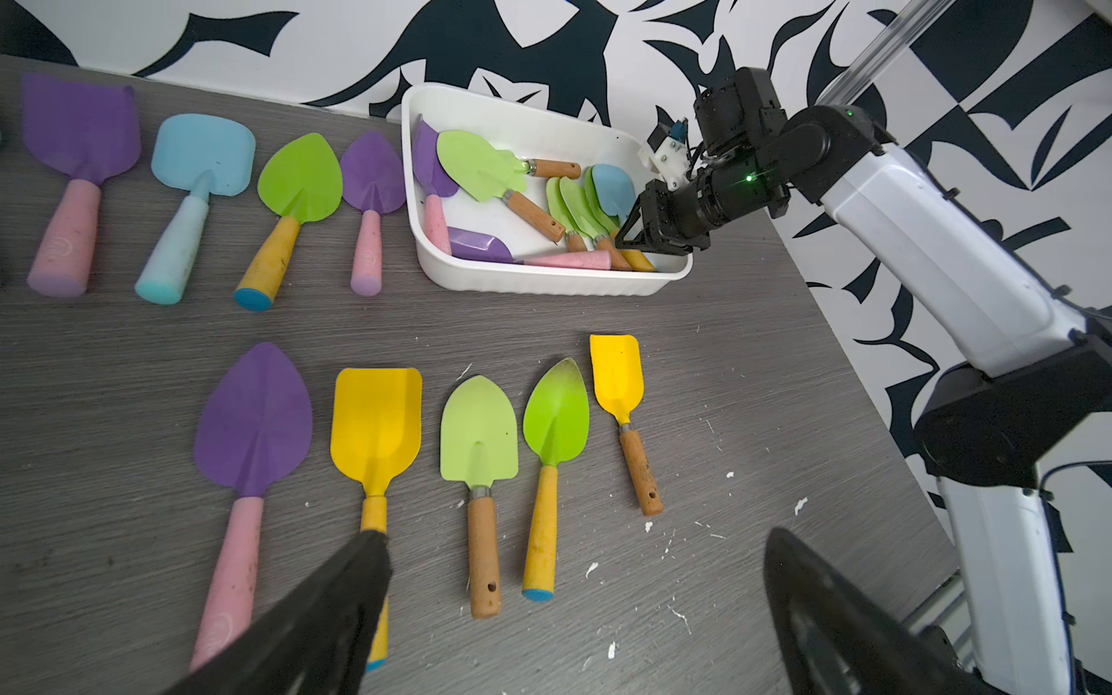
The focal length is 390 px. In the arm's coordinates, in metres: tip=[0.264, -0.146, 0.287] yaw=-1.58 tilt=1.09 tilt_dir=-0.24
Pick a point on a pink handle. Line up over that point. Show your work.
Pink handle: pixel (226, 618)
Going straight down, the gripper lands at: (431, 588)
Error right in the picture ≈ -0.120 m
Error up in the picture ≈ -0.016 m
Picture right, in the arm's axes = (cos(yaw), sin(yaw)) = (cos(-1.58), sin(-1.58)) = (-0.009, -1.000)
Picture up, in the arm's axes = (-sin(yaw), cos(yaw)) = (1.000, -0.009)
Move = error right * picture right + error up * picture up = -0.120 * (-0.009, -1.000) + (-0.016) * (1.000, -0.009) = (-0.015, 0.120) m
Goal = tip + move = (0.264, -0.146) + (-0.015, 0.120) = (0.249, -0.026) m
Distance to move = sqrt((-0.015)^2 + 0.120^2) = 0.121 m
Lined up to begin with (within 0.02 m)? 0.121 >= 0.02, so no
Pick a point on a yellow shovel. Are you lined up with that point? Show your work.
Yellow shovel: pixel (376, 416)
Going straight down, the gripper lands at: (431, 588)
Error right in the picture ≈ -0.067 m
Error up in the picture ≈ 0.114 m
Picture right, in the arm's axes = (cos(yaw), sin(yaw)) = (cos(-1.58), sin(-1.58)) = (-0.009, -1.000)
Picture up, in the arm's axes = (-sin(yaw), cos(yaw)) = (1.000, -0.009)
Move = error right * picture right + error up * picture up = -0.067 * (-0.009, -1.000) + 0.114 * (1.000, -0.009) = (0.115, 0.066) m
Goal = tip + move = (0.264, -0.146) + (0.115, 0.066) = (0.379, -0.080) m
Distance to move = sqrt(0.115^2 + 0.066^2) = 0.133 m
Lined up (within 0.02 m)? 0.133 >= 0.02, so no
